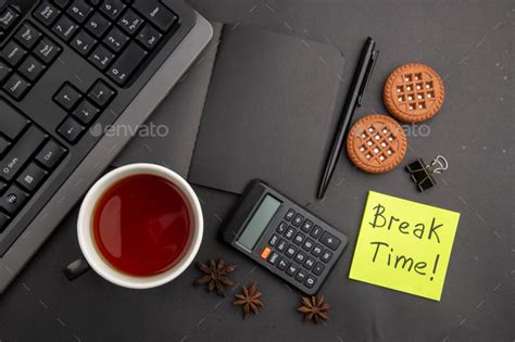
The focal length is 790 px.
| direct distance the black ballpoint pen at x=350, y=109–the black notebook at x=251, y=114 (inches) | 3.2 |
| camera-to-black notebook distance (inches) | 25.5 |
| the white mug distance from lens (inches) | 22.6 |
| camera depth of the calculator (inches) | 25.4 |
| d(the white mug at x=90, y=241, the round waffle cookie at x=413, y=92) (inches) | 11.4 |
| the round waffle cookie at x=413, y=92 distance from lens (inches) | 25.8 |
| viewer distance to the surface at x=453, y=7 (inches) | 26.3 |
| depth to the yellow sticky note (inches) | 26.0 |
